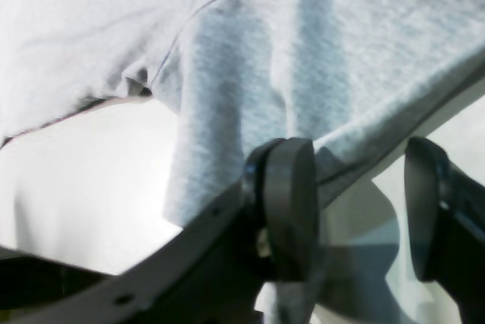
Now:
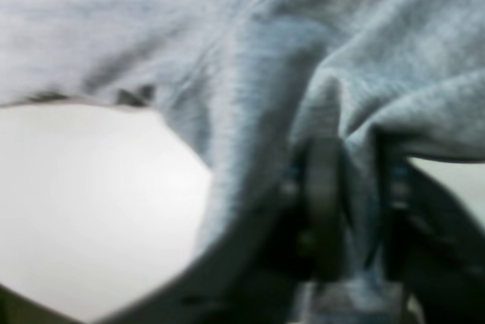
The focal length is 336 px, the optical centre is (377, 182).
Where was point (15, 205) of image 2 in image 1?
[72, 192]
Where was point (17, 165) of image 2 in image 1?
[73, 159]
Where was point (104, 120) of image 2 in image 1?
[128, 110]
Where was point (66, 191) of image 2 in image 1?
[105, 173]
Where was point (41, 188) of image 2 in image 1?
[89, 174]
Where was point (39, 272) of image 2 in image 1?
[89, 244]
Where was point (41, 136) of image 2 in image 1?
[88, 133]
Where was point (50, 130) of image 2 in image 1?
[94, 126]
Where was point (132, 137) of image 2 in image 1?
[146, 120]
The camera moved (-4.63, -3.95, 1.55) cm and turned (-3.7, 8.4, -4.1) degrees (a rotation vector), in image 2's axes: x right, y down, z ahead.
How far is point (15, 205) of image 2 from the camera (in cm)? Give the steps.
Match in image 1: (72, 192)
Lens distortion: too large to triangulate
Estimated depth ≈ 20.0 cm
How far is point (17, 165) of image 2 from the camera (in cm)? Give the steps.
Match in image 1: (73, 159)
Lens distortion: too large to triangulate
Estimated depth ≈ 19.7 cm
